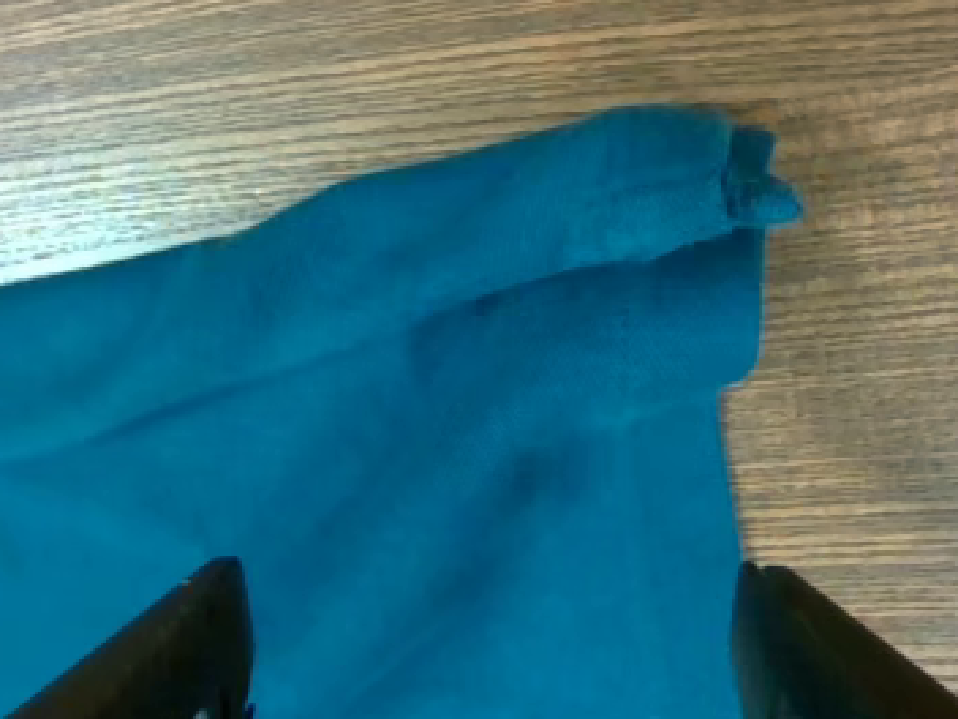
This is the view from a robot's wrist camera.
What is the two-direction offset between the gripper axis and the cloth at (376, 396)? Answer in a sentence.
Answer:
It's 2.9 centimeters left and 2.9 centimeters down in the gripper's frame.
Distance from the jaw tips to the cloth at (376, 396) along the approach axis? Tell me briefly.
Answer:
About 8.8 centimeters.
